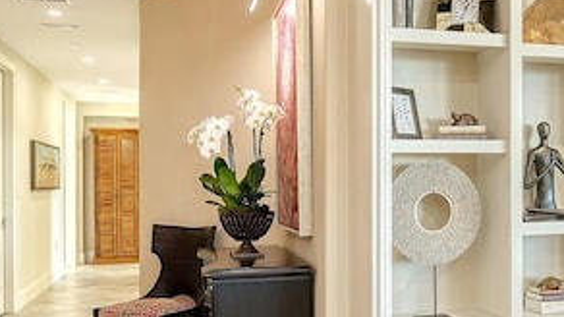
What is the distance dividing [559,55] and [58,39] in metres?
4.76

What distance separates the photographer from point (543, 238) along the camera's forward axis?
2.61m

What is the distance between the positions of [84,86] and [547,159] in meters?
7.13

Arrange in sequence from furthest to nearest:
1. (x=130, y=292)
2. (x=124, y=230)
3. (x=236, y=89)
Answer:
(x=124, y=230) > (x=130, y=292) > (x=236, y=89)

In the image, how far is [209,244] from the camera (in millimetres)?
4261

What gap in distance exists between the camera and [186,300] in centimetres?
408

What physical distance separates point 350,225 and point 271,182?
57.6 inches

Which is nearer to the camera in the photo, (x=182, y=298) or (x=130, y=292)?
(x=182, y=298)

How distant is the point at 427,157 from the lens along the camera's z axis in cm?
257

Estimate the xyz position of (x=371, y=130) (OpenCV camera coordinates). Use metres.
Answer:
(0.34, -0.10, 2.28)

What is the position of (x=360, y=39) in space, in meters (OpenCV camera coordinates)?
(0.32, -0.47, 2.43)

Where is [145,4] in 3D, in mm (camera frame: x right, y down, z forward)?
(-965, -1114, 4698)

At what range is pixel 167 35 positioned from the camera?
4.59m

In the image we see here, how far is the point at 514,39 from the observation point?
7.61ft

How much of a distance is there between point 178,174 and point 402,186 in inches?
97.9

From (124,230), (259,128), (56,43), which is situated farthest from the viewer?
(124,230)

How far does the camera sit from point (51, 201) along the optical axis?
8.17 meters

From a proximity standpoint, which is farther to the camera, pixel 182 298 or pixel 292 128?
pixel 182 298

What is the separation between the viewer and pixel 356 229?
8.11ft

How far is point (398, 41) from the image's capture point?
2304mm

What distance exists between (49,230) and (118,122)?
9.11 feet

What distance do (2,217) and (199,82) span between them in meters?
2.98

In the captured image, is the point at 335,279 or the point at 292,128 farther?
the point at 292,128
